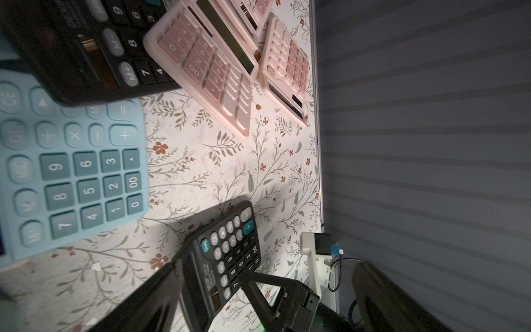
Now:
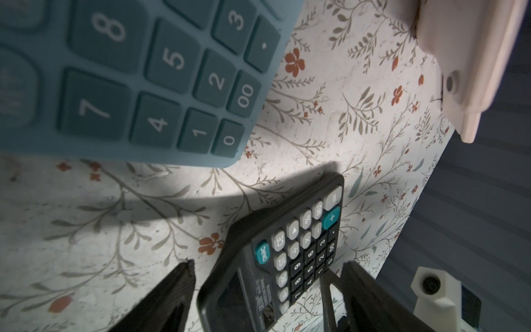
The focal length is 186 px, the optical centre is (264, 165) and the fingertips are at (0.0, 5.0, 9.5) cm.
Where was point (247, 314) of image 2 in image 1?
[202, 295]
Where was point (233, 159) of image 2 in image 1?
[143, 211]
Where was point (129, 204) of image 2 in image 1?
[95, 259]
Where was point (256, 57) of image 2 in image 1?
[130, 165]
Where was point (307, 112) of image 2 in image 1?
[183, 164]
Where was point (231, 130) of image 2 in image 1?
[133, 199]
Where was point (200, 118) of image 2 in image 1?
[112, 203]
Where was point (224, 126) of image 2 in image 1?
[128, 200]
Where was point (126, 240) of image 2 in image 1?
[102, 279]
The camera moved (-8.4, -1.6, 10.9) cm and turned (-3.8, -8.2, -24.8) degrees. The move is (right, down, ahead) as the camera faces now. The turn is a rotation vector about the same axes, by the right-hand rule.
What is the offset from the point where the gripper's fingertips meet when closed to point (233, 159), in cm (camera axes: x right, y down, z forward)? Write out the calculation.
Same point in image 1: (143, 211)
Lens distortion: small
With the camera's turn undone = (143, 211) rotated by (3.8, 8.2, 24.8) degrees = (173, 151)
Shift in x = 173 − 233 = -60 px
Pixels from centre = 173 − 264 = -91 px
Depth = (focal length × move right − pixels from centre × move ahead) ÷ shift = (186 × (-8.4) − (-91) × 10.9) ÷ (-60) = (-1562.4 − (-991.9)) ÷ (-60) = -570.5 ÷ (-60) = 9.5 cm
Right of the camera = (x − centre x) × depth ÷ focal length = (233 − 264) × 9.5 ÷ 186 = -1.6 cm
Down from the camera = (y − centre y) × depth ÷ focal length = (159 − 165) × 9.5 ÷ 186 = -0.3 cm
From the fingertips = (right, down, depth) − fingertips = (-1.6, -0.3, 9.5) − (0.0, 5.0, 9.5) = (-1.6, -5.3, 0.0) cm
Between the fingers? no
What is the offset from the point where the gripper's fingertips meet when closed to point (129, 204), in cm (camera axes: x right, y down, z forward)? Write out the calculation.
Same point in image 1: (95, 259)
Lens distortion: small, but non-square pixels can throw off triangulation
Depth by eye ≈ 9.3 cm
Right of the camera ≈ -6.8 cm
Down from the camera ≈ 1.8 cm
From the fingertips = (right, down, depth) − fingertips = (-6.8, 1.8, 9.3) − (0.0, 5.0, 9.5) = (-6.8, -3.2, -0.2) cm
Between the fingers? no
